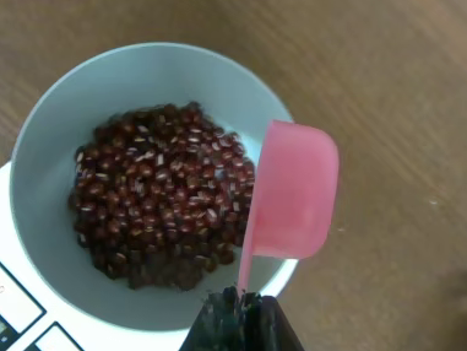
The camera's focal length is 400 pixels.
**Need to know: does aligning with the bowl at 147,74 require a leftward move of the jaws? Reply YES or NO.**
YES

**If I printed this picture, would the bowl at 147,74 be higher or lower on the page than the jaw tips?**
The bowl at 147,74 is higher in the picture.

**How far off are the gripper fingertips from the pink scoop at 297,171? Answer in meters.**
0.042 m from the fingertips.

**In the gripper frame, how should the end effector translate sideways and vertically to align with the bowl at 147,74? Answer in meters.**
The alignment correction needed for the bowl at 147,74 in the end effector's frame is 0.048 m to the left and 0.035 m up.

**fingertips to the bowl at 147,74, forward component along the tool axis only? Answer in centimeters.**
Close to 11.5 cm.

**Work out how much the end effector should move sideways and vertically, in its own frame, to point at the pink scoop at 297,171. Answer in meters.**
The gripper should go 0.014 m to the right and 0.023 m up.

